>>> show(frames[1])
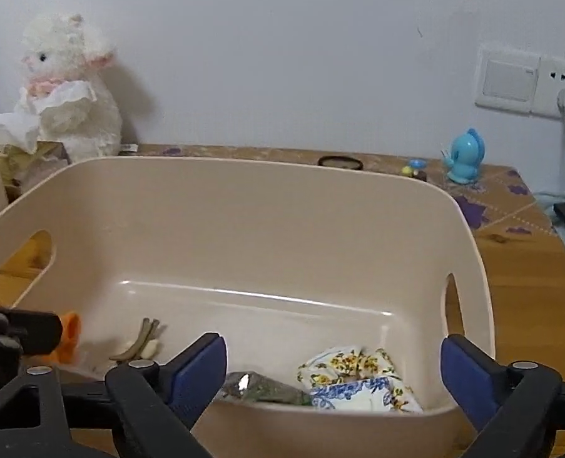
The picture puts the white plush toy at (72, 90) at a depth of 54cm.
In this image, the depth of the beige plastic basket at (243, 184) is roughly 34cm.
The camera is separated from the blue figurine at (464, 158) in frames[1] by 56cm.
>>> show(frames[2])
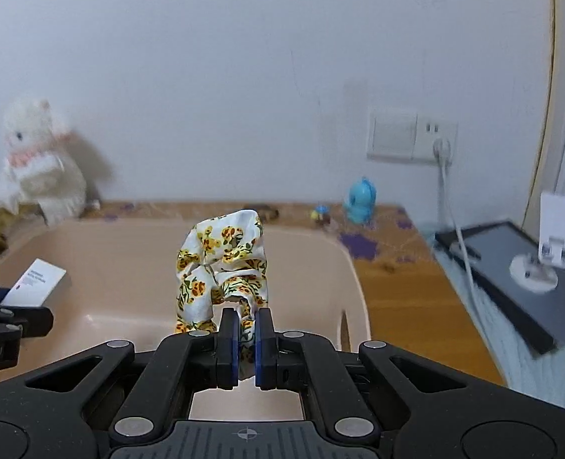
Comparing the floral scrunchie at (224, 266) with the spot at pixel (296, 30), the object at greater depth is the spot at pixel (296, 30).
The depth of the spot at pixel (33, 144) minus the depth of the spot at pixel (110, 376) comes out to 42cm.
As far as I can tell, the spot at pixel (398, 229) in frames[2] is 59cm from the camera.
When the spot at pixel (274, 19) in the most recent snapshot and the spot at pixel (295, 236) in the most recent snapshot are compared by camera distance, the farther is the spot at pixel (274, 19) in the most recent snapshot.
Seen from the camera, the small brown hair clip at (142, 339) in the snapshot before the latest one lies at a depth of 33cm.
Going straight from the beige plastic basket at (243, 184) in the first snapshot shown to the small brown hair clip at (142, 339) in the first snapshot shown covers 14cm.
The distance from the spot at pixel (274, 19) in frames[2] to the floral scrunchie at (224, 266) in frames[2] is 53cm.
